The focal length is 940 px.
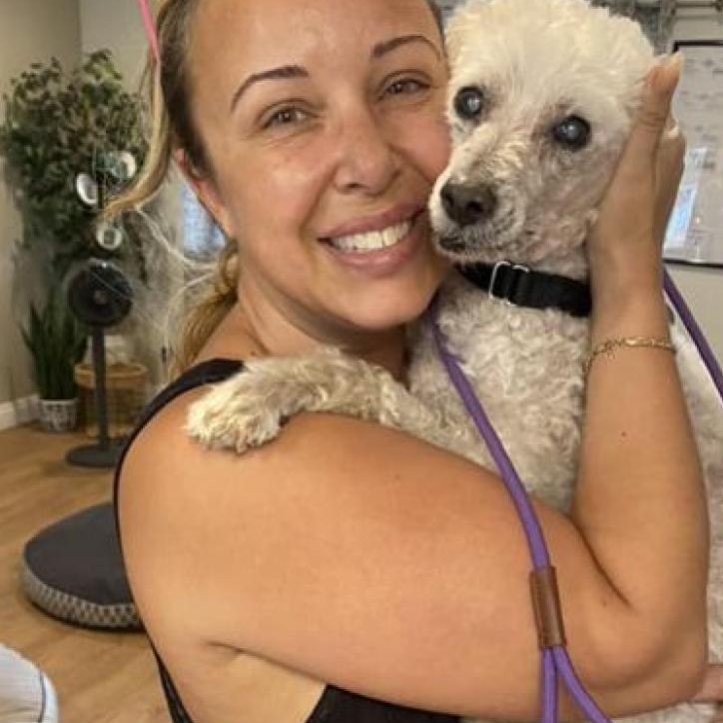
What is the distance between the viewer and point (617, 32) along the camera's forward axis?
1.03 m

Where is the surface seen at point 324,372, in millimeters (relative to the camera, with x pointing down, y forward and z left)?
(12, 947, 37)

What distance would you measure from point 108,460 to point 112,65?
2.32 meters

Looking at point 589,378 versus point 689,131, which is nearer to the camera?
point 589,378

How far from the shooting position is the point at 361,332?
1.05 meters

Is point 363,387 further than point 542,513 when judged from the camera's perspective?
Yes

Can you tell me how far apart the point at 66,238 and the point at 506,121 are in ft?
15.6

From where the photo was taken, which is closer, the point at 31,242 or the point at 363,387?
the point at 363,387

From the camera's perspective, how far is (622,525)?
73 centimetres

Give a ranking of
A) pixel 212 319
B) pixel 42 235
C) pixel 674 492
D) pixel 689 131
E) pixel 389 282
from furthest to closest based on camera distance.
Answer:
1. pixel 42 235
2. pixel 689 131
3. pixel 212 319
4. pixel 389 282
5. pixel 674 492

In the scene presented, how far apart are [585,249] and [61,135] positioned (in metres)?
4.71

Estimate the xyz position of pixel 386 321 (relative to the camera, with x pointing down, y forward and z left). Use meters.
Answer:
(-0.04, 0.88, -0.02)

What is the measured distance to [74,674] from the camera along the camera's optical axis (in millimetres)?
3035

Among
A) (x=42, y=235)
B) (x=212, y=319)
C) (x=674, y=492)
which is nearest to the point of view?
(x=674, y=492)

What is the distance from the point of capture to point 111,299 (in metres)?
4.91

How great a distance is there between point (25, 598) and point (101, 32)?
12.3ft

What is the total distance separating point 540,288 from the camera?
1021mm

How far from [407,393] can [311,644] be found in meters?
0.37

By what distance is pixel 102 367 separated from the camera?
502 centimetres

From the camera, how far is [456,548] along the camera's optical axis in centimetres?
70

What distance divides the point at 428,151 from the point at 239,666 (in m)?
0.53

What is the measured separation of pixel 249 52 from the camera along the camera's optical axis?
0.83m

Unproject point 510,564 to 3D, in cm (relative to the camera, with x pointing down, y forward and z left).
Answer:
(15, 70, -11)
